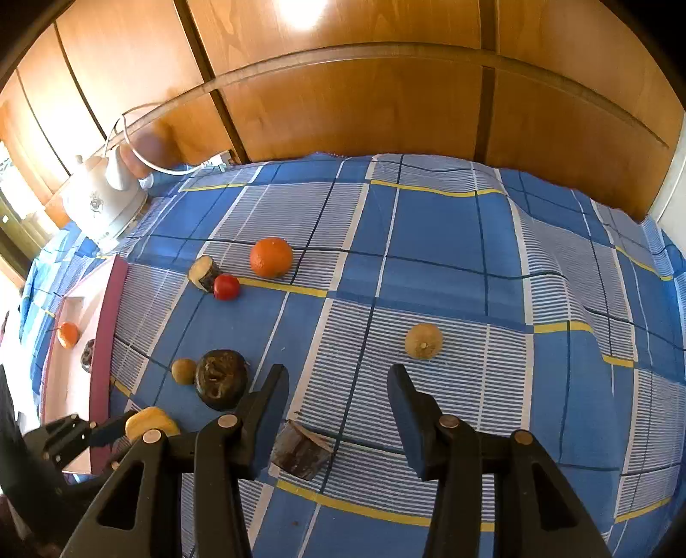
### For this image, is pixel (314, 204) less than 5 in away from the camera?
no

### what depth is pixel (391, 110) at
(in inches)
It's about 10.8 in away.

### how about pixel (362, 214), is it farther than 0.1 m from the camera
yes

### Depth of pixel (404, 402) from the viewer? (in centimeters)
The camera is 9.0 cm from pixel (404, 402).

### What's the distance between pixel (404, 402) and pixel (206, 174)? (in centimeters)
About 46.9 cm apart.

